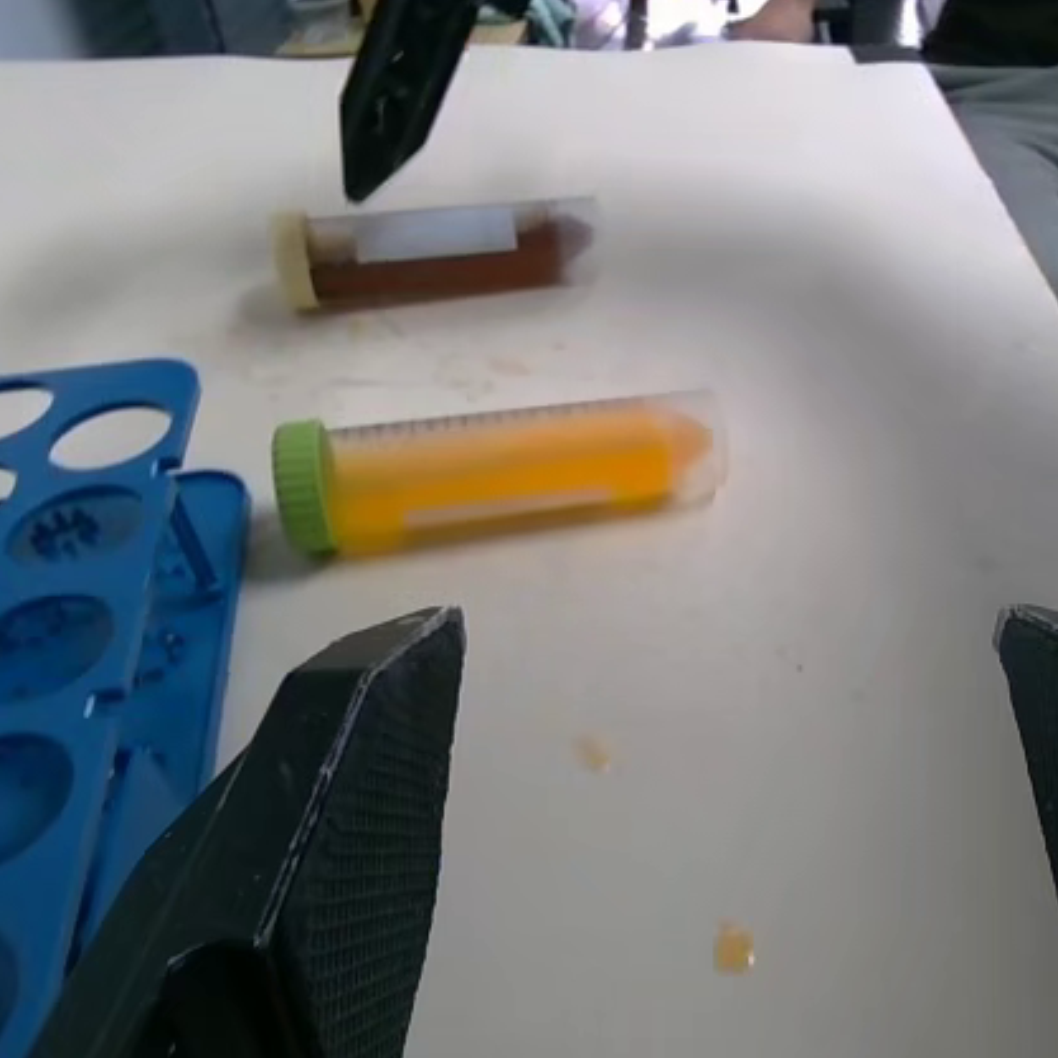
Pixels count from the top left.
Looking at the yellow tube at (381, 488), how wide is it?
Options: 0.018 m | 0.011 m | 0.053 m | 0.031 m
0.031 m
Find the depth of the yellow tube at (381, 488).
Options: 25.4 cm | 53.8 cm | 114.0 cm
25.4 cm
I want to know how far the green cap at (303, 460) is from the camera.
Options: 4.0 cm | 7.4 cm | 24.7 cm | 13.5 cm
24.7 cm
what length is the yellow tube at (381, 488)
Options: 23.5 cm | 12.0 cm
12.0 cm
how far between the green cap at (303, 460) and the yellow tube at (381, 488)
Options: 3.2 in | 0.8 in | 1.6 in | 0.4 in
0.8 in
